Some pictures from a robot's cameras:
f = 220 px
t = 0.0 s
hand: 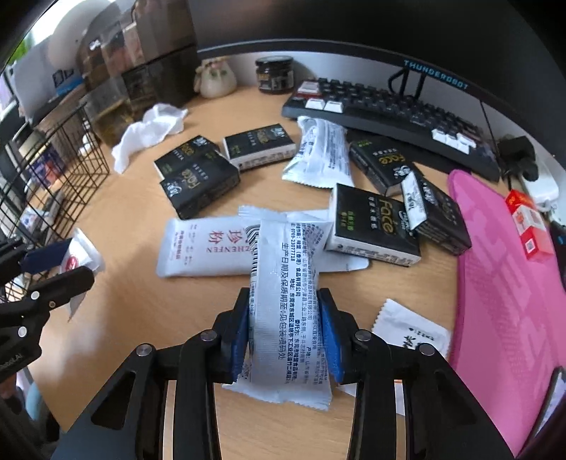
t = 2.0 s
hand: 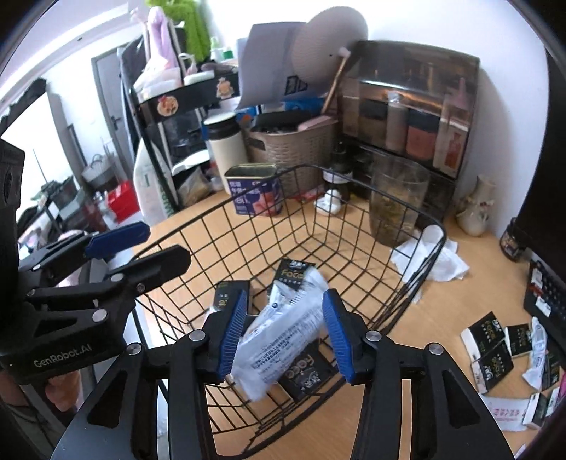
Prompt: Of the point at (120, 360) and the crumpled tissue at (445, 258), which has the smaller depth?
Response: The point at (120, 360)

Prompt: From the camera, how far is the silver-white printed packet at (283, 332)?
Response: 6.8in

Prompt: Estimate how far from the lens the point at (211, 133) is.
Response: 14.6in

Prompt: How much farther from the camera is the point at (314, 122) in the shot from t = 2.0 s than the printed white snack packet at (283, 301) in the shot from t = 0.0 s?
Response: 10.1in

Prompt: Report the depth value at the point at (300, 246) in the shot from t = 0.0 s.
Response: 4.4in

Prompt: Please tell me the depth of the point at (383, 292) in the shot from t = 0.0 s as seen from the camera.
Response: 5.2in

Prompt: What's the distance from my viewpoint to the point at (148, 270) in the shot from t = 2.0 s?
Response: 3.9in

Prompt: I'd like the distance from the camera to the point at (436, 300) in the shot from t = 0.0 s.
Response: 4.8in

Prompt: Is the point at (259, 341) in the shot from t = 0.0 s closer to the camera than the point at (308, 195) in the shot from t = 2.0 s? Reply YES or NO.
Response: YES

